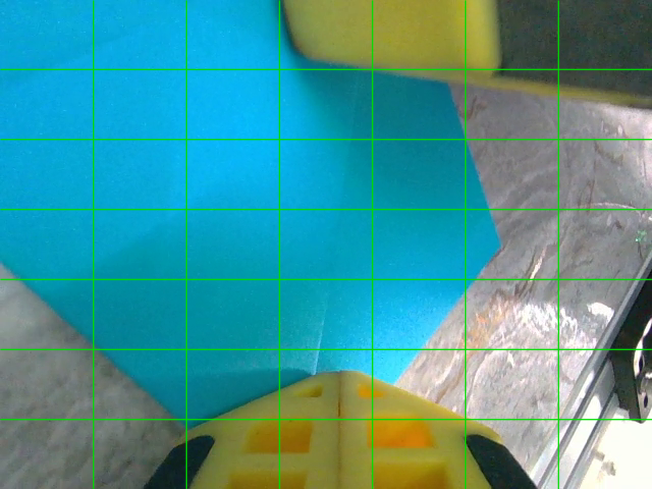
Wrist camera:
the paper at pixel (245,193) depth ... 75 mm
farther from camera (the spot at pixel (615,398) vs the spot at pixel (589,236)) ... the spot at pixel (615,398)
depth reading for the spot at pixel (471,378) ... 131 mm
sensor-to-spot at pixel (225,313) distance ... 75 mm
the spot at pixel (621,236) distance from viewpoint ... 199 mm
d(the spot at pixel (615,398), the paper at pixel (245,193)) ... 260 mm
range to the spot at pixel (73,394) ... 62 mm
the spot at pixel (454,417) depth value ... 69 mm
